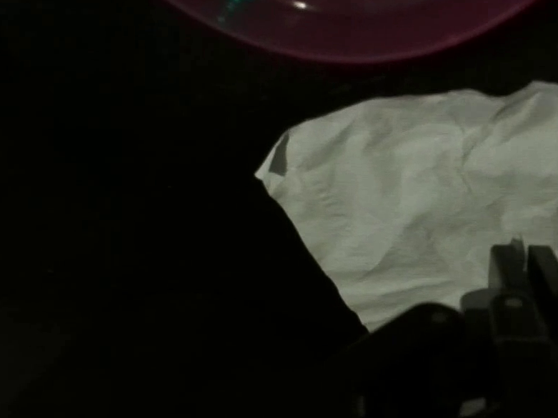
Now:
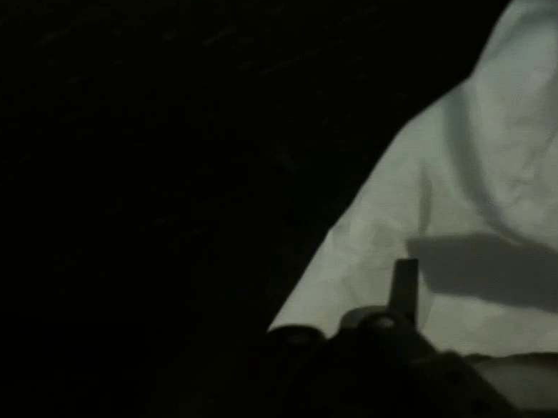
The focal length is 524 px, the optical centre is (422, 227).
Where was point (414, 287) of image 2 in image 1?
on the gripper
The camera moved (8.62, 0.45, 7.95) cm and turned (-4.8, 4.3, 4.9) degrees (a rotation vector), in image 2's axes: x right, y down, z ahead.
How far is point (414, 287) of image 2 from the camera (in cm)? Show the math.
In image 1: it moves with the camera, so can't triangulate
Depth by eye ≈ 14.0 cm
